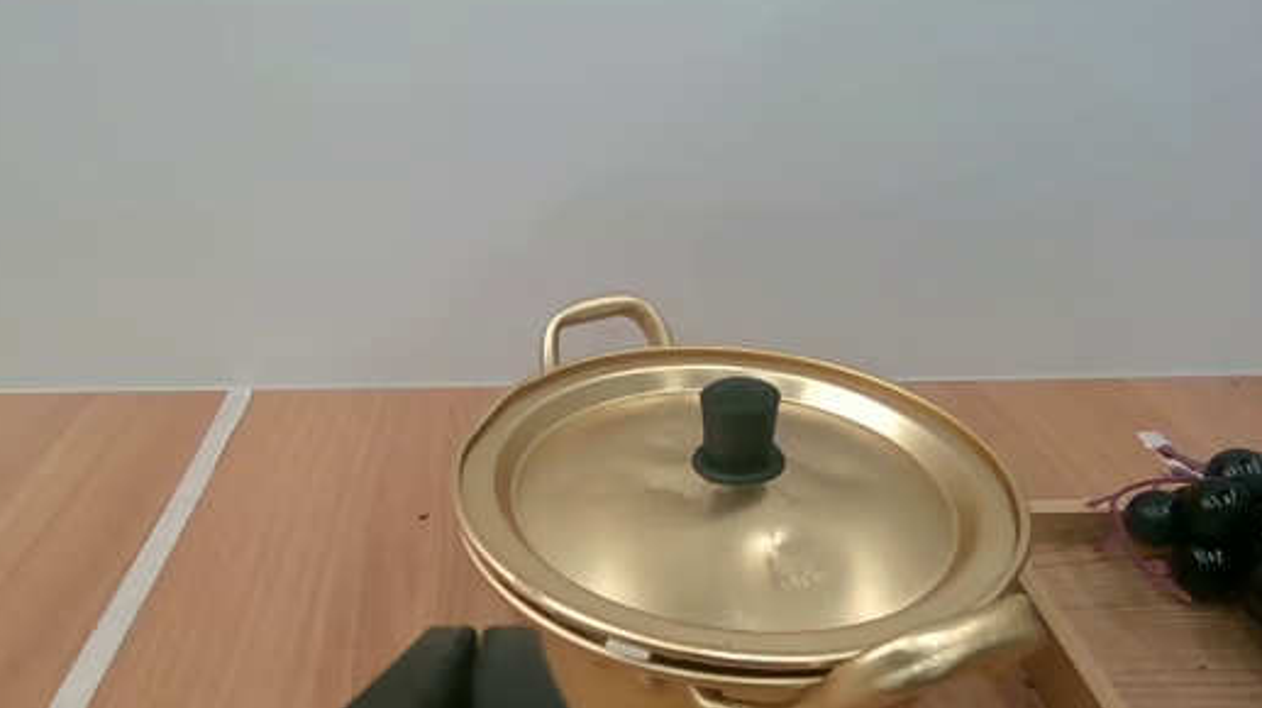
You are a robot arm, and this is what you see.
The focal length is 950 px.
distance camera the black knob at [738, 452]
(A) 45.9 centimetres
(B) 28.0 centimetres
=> B
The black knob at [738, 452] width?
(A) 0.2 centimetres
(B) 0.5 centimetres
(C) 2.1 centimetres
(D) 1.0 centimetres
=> C
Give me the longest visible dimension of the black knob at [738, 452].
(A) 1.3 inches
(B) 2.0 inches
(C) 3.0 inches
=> A
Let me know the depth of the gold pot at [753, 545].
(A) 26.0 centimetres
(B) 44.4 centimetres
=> A
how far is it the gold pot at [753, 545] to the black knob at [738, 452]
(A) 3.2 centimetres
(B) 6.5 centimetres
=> A
